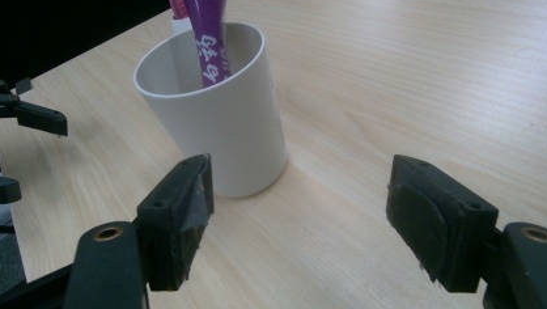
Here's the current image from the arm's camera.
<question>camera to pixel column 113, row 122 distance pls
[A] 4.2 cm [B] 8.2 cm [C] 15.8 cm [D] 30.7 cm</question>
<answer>D</answer>
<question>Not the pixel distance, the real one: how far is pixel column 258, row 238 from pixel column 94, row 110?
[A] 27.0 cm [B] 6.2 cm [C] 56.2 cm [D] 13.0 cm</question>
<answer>A</answer>
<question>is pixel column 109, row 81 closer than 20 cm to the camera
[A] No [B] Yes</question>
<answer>A</answer>
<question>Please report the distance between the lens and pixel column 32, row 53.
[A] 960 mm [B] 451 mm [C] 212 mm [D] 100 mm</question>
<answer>B</answer>
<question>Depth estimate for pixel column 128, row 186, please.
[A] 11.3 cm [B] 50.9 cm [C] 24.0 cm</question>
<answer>C</answer>
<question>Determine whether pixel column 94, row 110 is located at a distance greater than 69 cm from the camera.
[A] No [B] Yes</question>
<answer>A</answer>
